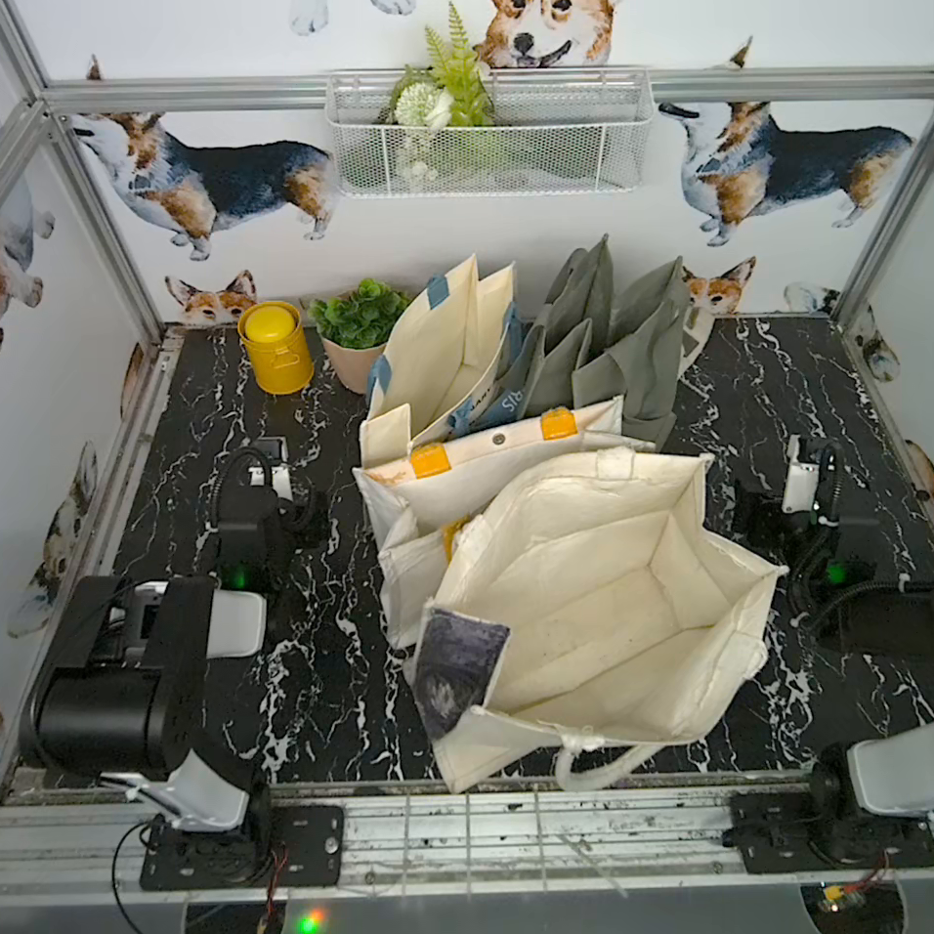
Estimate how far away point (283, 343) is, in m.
1.08
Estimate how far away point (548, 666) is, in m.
0.87
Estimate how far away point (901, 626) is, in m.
0.60
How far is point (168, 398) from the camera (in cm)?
115.4
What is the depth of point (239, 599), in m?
0.69
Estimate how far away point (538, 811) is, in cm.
78.5
